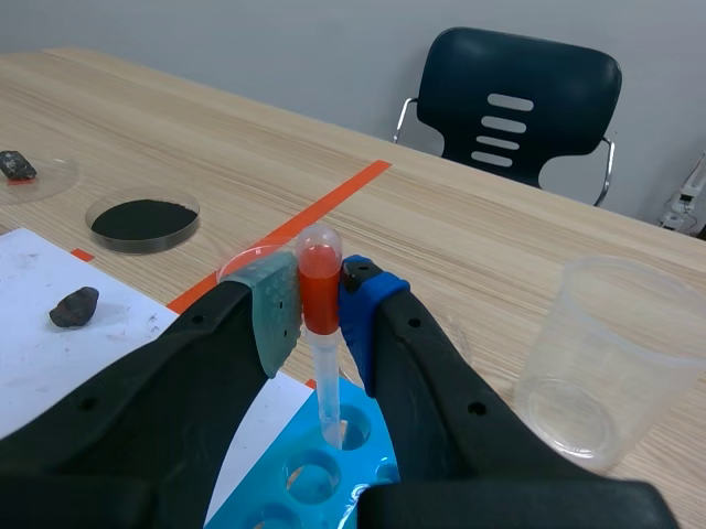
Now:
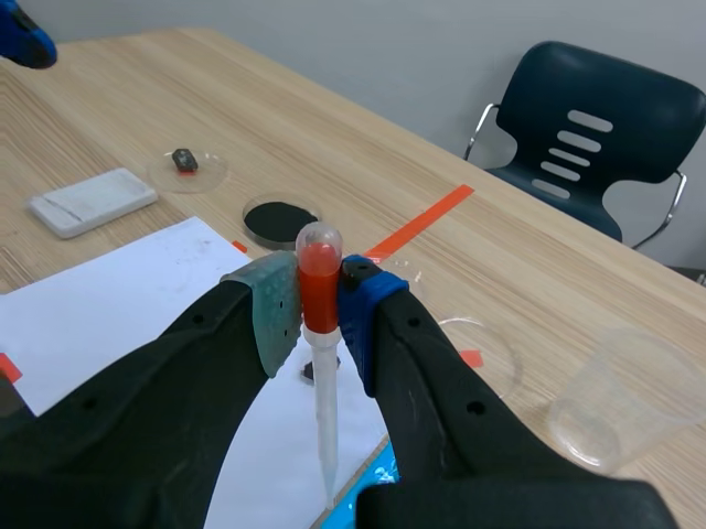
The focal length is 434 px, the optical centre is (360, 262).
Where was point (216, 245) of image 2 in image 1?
[47, 257]
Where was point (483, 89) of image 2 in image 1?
[399, 87]
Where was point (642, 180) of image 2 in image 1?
[573, 153]
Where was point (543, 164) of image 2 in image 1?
[473, 155]
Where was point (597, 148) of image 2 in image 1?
[522, 128]
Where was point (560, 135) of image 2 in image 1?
[484, 120]
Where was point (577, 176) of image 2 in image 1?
[509, 162]
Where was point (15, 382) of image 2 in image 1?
out of view
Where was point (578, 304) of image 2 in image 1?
[529, 265]
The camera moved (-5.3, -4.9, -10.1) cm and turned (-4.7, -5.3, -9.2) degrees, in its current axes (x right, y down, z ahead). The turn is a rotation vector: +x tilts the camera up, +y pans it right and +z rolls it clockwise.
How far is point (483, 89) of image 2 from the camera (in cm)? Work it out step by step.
Same point in image 1: (399, 87)
Lens distortion: small
With the camera's turn undone = (399, 87) rotated by (4.7, 5.3, 9.2) degrees = (474, 53)
Parallax in y = 53 - 89 = -36 px
Pixels from centre = 53 - 262 = -209 px
Depth = (focal length · move down - pixels from centre · move ahead) / parallax = (434 · (-4.9) - (-209) · (-10.1)) / (-36) = (-2126.6 - 2110.9) / (-36) = -4237.5 / (-36) = 117.7 cm
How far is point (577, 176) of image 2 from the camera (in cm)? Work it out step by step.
Same point in image 1: (509, 162)
Lens distortion: small
With the camera's turn undone = (509, 162) rotated by (4.7, 5.3, 9.2) degrees = (577, 149)
Parallax in y = 149 - 176 = -27 px
Pixels from centre = 149 - 262 = -113 px
Depth = (focal length · move down - pixels from centre · move ahead) / parallax = (434 · (-4.9) - (-113) · (-10.1)) / (-27) = (-2126.6 - 1141.3) / (-27) = -3267.9 / (-27) = 121.0 cm
